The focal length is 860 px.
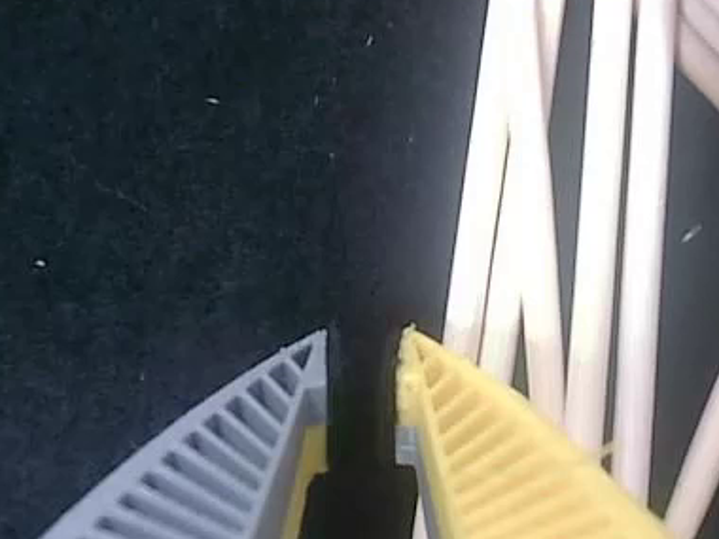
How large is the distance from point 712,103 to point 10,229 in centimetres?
11.0

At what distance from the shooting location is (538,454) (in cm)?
10.1

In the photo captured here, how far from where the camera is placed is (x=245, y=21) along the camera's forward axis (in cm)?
13.4

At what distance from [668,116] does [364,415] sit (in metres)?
0.065

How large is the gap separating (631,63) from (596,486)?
0.067 meters

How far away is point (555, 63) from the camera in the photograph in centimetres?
13.0

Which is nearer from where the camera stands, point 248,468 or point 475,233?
point 248,468

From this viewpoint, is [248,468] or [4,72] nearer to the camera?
[248,468]

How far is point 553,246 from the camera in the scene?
0.417 ft

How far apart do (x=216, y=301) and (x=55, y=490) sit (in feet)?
0.120

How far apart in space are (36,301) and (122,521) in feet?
0.171

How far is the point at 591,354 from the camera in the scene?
0.406 feet

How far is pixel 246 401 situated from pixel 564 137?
0.207ft

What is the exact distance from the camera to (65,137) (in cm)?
13.5

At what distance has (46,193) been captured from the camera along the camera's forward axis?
0.135m

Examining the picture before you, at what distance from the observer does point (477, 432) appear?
0.107 m

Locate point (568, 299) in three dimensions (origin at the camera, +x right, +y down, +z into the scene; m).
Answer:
(0.033, 0.005, 0.133)

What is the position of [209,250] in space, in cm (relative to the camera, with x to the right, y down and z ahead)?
(-2.3, -0.3, 13.4)

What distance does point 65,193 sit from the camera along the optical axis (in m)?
0.135

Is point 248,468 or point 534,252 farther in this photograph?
point 534,252

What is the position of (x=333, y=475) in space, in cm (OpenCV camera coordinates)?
(-0.4, 3.1, 13.3)
